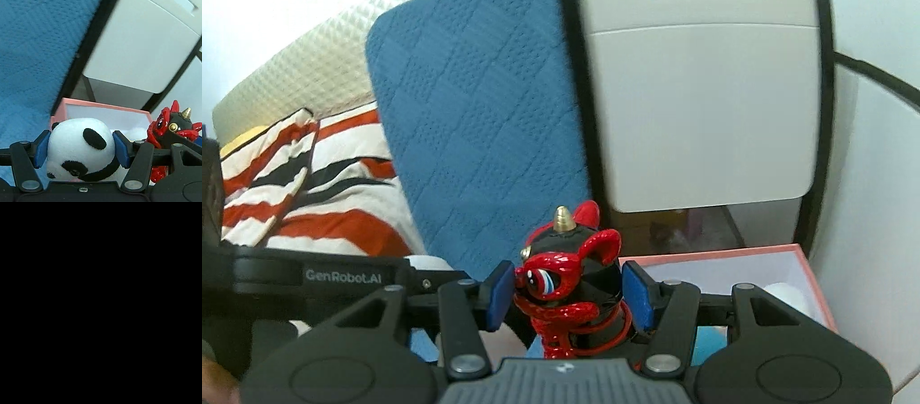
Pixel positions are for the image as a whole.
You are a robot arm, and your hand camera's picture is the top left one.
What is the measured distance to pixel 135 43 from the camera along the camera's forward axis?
422 mm

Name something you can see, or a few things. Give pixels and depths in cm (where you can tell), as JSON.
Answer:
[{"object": "blue quilted blanket", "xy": [8, 37]}, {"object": "box", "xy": [60, 112]}, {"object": "white-and-black panda plush", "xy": [79, 145], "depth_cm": 12.7}, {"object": "figurine", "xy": [173, 129]}]

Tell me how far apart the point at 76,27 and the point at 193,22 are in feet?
1.090

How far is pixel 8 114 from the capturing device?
46.4 centimetres

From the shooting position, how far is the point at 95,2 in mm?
336

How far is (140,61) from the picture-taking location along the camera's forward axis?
0.472 meters

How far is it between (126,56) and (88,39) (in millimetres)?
118

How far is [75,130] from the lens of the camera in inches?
5.13

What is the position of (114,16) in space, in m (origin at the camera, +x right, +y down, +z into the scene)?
(0.033, -0.183, 0.351)

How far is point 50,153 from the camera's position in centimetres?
12.7

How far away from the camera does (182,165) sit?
7.5 centimetres

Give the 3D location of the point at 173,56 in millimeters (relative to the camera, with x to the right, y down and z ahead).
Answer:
(222, -133, 493)

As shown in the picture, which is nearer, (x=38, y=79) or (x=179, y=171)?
(x=179, y=171)

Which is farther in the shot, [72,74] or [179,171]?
[72,74]

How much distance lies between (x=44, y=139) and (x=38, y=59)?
0.327 m

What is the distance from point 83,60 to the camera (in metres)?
0.415

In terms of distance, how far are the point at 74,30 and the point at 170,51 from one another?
0.282 m

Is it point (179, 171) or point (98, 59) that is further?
point (98, 59)
